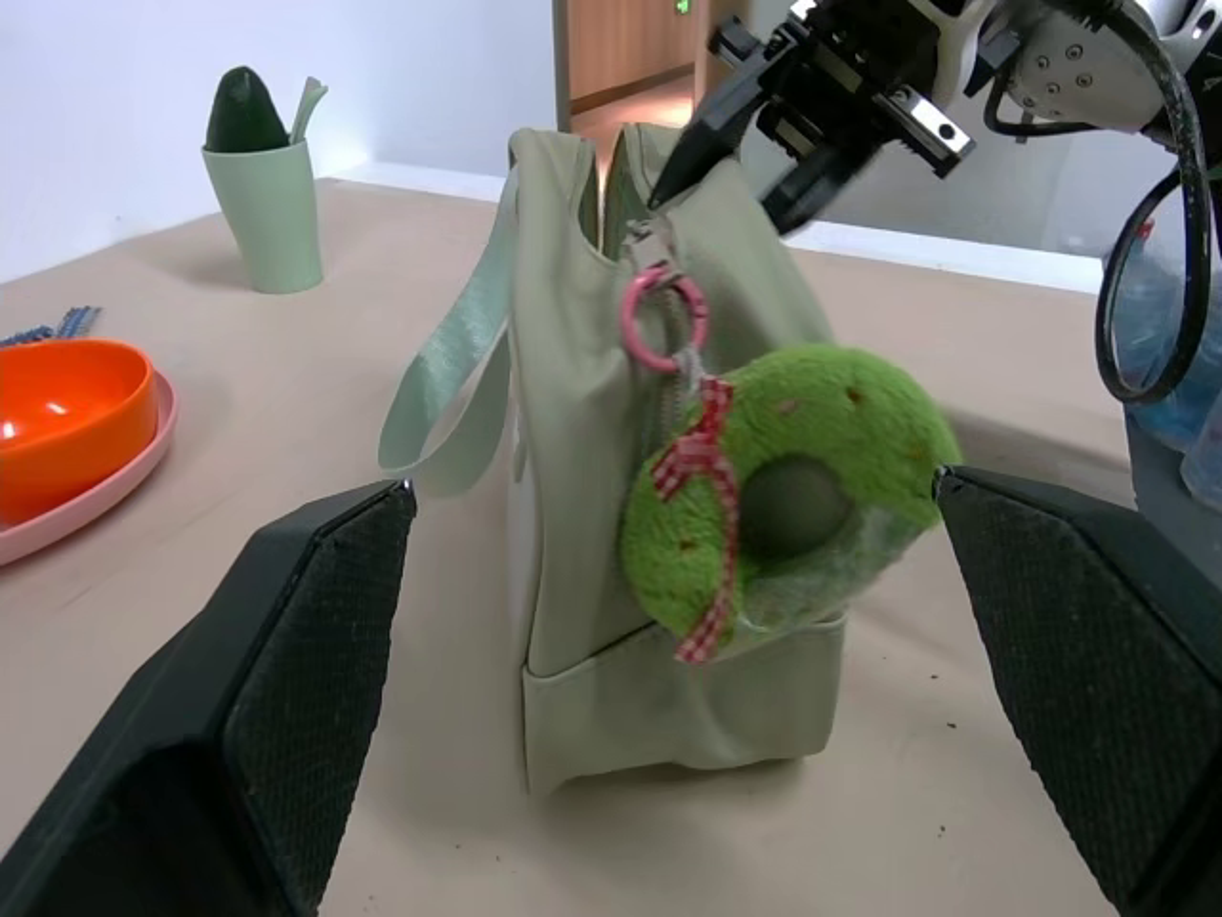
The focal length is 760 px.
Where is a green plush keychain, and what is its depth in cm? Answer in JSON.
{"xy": [795, 505], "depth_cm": 15.4}
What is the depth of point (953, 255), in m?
0.611
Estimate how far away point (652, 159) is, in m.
0.249
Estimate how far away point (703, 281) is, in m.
0.166
